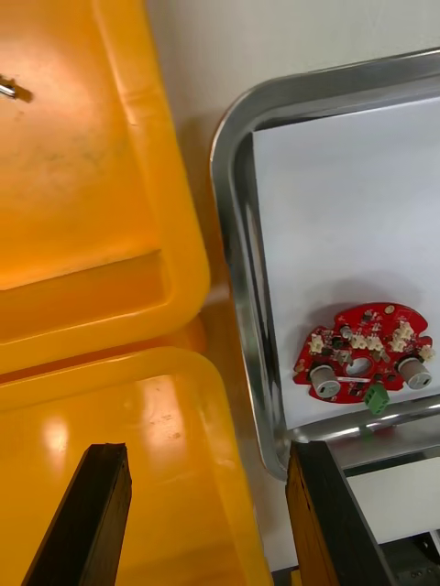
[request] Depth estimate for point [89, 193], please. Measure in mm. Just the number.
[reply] 197
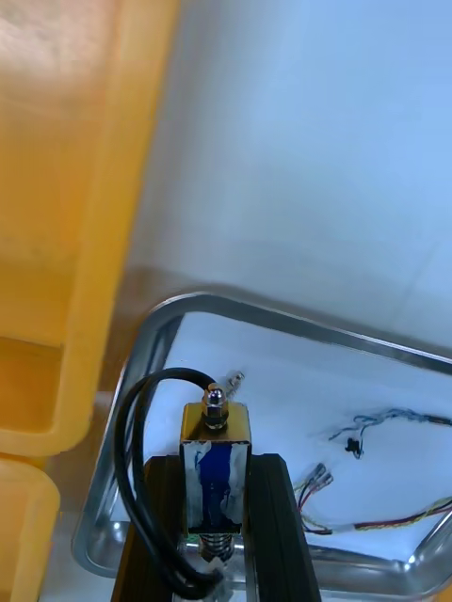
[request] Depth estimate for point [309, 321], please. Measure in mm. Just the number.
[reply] 231
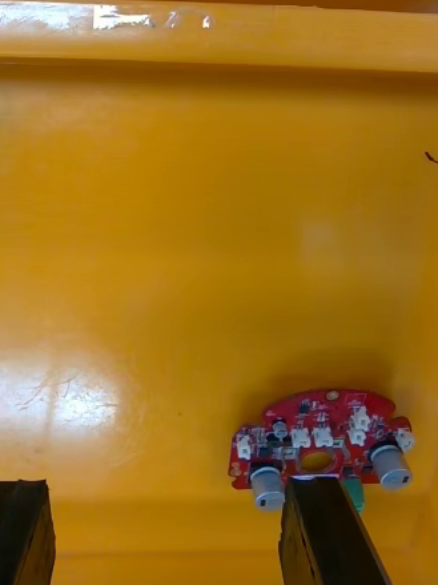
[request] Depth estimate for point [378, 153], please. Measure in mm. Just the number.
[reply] 222
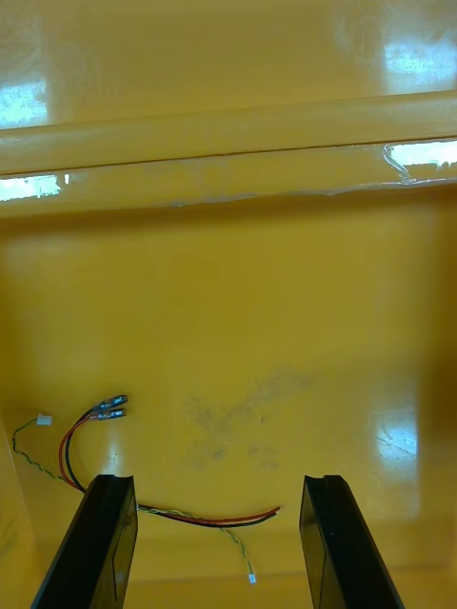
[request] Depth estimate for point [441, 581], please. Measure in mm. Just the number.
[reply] 265
